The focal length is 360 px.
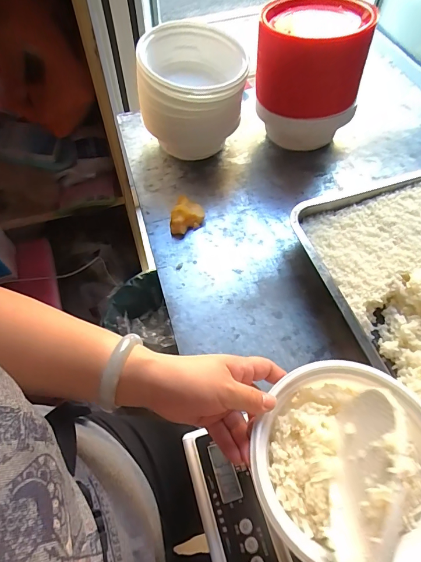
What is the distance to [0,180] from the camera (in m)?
0.633

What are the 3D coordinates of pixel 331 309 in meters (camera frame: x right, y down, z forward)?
(0.160, 0.037, 0.483)

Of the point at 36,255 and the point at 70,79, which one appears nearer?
the point at 70,79

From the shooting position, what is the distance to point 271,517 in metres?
0.300

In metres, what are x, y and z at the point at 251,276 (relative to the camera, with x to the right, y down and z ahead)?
(0.059, -0.007, 0.515)

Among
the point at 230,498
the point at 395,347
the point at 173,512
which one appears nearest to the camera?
the point at 230,498

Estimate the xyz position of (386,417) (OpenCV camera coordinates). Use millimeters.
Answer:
(132, 102, 274)

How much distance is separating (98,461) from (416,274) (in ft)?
1.392

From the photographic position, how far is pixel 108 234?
917mm

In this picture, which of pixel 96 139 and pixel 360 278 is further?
pixel 96 139

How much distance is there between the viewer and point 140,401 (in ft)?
1.017

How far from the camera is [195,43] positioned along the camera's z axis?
22.71 inches

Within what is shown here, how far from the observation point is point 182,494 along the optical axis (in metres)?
0.503

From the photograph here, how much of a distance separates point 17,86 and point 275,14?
16.87 inches

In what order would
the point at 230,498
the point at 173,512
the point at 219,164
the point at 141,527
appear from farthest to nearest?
1. the point at 219,164
2. the point at 173,512
3. the point at 230,498
4. the point at 141,527

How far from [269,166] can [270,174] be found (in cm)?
1.8

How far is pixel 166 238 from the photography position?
0.552 metres

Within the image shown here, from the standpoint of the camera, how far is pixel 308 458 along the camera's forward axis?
0.321 meters

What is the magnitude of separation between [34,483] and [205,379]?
0.146m

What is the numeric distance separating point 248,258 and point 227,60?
335 mm

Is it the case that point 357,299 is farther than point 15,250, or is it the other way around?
point 15,250

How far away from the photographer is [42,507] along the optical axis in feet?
0.620

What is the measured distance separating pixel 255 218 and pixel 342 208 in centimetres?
12.6
